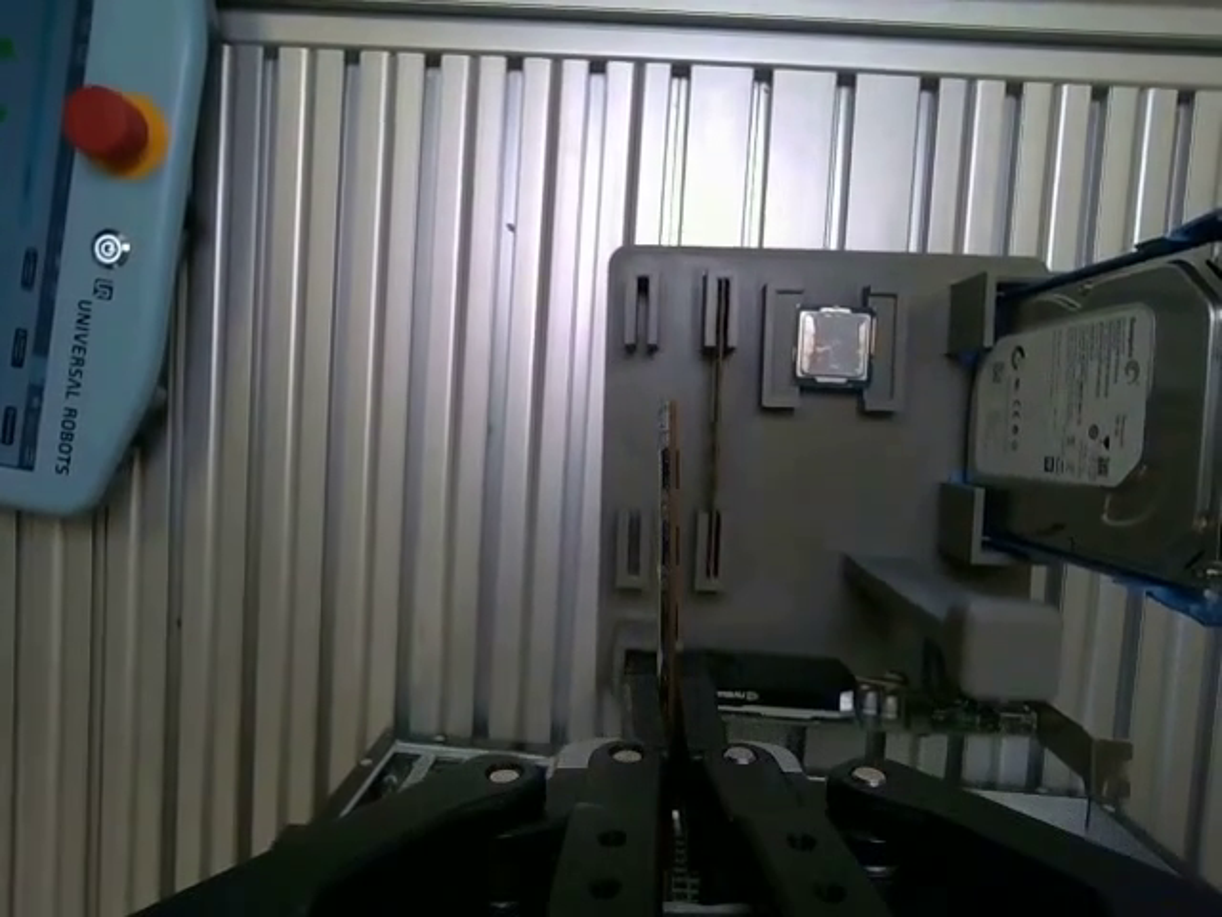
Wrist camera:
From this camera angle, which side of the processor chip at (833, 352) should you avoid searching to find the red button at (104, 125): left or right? right
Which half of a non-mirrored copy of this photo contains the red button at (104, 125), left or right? left
